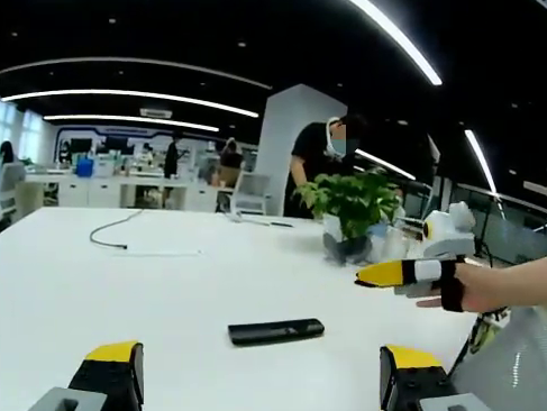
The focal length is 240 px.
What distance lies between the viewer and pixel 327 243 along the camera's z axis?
72.6 cm

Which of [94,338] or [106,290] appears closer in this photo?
[94,338]

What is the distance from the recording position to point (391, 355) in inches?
3.24

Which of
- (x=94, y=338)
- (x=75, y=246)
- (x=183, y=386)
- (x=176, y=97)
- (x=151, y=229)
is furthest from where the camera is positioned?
(x=176, y=97)

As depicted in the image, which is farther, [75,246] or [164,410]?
[75,246]

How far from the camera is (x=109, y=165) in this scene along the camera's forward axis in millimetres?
2592

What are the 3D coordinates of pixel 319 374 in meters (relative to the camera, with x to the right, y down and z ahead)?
(0.061, 0.211, 0.241)

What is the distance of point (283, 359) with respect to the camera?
0.263m

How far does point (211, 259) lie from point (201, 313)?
9.60 inches

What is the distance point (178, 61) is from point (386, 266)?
377.3 cm

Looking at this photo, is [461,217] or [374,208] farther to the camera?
[374,208]

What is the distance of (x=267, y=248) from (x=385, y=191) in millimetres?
451

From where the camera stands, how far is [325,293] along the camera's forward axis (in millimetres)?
485

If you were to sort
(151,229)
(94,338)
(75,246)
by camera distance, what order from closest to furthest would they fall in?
(94,338) → (75,246) → (151,229)

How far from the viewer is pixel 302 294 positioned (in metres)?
0.467

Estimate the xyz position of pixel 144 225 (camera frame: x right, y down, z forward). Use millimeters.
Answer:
(-462, 62, 760)

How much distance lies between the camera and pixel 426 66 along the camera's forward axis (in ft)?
5.460

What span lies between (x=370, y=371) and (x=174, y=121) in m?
5.568

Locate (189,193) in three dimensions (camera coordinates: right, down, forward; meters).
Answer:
(-0.963, -0.147, 2.613)

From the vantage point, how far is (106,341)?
0.210m

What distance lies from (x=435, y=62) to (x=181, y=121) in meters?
4.902

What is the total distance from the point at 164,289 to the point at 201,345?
16.4 centimetres

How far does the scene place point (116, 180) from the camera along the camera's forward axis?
7.446 ft
